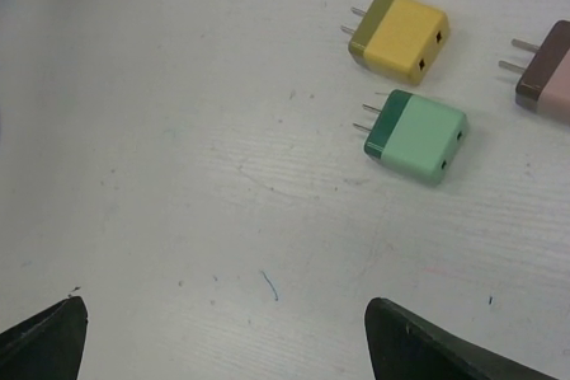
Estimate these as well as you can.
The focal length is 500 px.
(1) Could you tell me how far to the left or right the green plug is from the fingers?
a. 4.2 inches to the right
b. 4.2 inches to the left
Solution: a
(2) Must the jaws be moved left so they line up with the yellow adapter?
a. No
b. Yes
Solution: a
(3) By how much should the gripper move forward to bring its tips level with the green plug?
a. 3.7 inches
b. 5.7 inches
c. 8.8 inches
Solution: b
